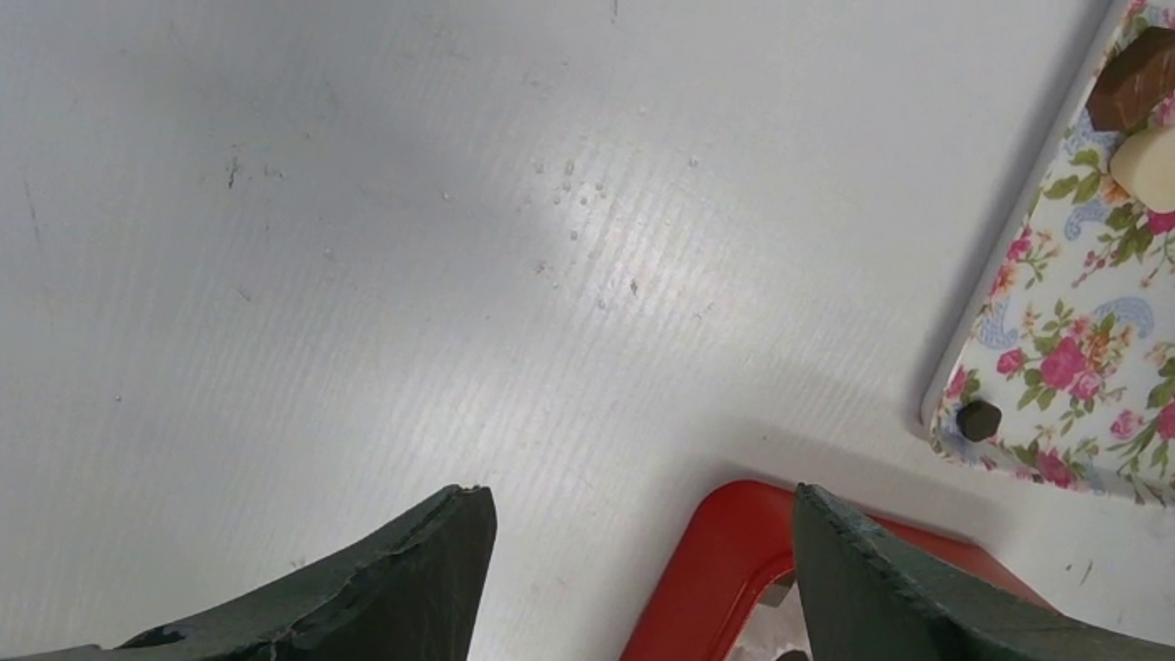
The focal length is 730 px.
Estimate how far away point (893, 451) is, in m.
0.332
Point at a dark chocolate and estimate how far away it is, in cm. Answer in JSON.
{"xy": [1152, 65], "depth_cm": 26.9}
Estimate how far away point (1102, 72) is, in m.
0.277
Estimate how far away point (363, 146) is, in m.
0.226
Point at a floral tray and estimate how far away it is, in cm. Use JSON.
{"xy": [1142, 309], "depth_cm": 33.2}
